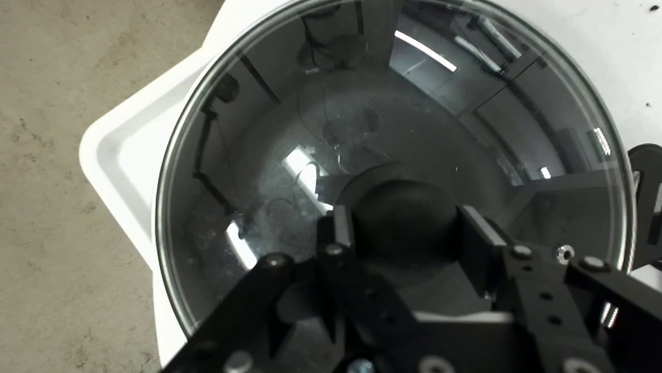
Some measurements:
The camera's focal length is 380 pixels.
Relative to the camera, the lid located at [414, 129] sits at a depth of 21.8 centimetres.
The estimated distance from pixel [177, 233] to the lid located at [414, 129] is 14.6 centimetres.
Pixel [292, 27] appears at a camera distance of 21.5 centimetres.
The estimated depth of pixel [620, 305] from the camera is 10.4 centimetres.
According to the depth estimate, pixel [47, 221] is 101.8 centimetres from the camera.
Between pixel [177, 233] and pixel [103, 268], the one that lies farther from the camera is pixel [103, 268].
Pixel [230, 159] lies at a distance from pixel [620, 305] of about 18.7 centimetres.
